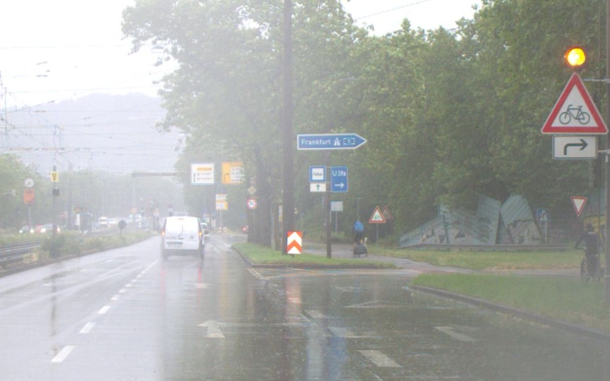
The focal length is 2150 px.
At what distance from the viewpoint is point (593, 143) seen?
3671 cm

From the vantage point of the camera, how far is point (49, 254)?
67616 millimetres

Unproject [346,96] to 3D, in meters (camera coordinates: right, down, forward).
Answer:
(1.49, -3.35, 77.68)

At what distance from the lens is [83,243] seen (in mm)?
79022

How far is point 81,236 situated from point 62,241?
2.64ft

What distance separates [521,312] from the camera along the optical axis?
37913mm

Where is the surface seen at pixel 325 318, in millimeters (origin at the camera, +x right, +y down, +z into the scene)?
(744, 4598, 77654)

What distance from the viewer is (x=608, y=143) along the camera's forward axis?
36.7 metres

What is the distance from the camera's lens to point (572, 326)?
3305cm

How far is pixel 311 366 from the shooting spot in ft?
255

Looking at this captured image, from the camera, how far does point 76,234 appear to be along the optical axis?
7881cm

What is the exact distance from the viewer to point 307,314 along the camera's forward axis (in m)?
74.1

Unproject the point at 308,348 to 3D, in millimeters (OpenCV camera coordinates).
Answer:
(105, 5393, 74142)
